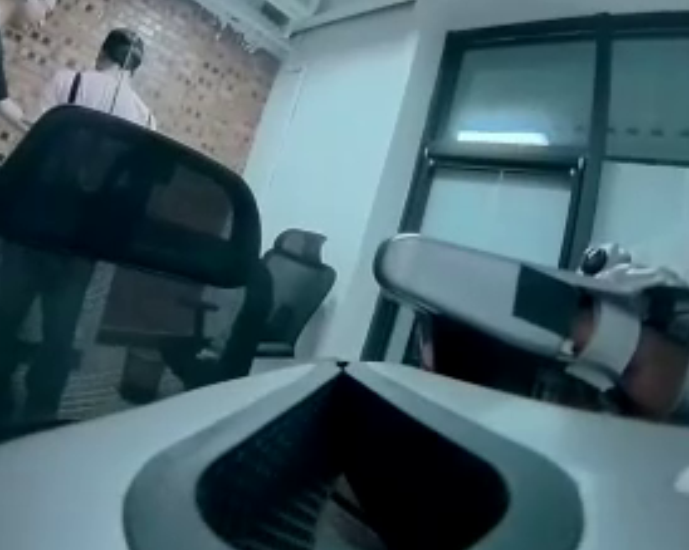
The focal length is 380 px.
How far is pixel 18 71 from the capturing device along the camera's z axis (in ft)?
5.119

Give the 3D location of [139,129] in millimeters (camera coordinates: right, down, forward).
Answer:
(-260, -173, 417)

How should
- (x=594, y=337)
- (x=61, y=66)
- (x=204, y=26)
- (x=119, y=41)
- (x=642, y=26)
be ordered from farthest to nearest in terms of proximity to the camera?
(x=204, y=26) → (x=61, y=66) → (x=642, y=26) → (x=119, y=41) → (x=594, y=337)

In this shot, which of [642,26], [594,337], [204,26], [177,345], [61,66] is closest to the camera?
[594,337]

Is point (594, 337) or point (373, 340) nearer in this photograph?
point (594, 337)

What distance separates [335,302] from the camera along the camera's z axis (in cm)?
201.5

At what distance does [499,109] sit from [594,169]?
2.317 feet

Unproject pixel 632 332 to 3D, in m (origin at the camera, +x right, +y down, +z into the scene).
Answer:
(0.111, 0.028, 0.131)

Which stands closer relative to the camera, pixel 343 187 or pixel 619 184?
pixel 619 184

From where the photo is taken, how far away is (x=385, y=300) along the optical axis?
2.203 m

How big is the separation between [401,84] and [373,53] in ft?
1.293

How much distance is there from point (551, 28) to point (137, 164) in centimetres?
228.8

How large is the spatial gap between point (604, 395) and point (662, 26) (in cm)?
233.7

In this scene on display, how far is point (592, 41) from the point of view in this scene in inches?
63.35

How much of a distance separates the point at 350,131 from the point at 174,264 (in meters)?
1.868

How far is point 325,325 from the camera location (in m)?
2.040

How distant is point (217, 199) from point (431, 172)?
1.843m

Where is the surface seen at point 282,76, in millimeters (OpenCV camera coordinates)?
(-508, -1574, 2734)

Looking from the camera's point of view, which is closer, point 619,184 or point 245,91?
point 619,184

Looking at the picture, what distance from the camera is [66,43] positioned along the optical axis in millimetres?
1682

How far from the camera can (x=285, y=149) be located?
2524 mm

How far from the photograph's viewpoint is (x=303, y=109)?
8.117 ft

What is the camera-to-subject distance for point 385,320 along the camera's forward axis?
2.241 m
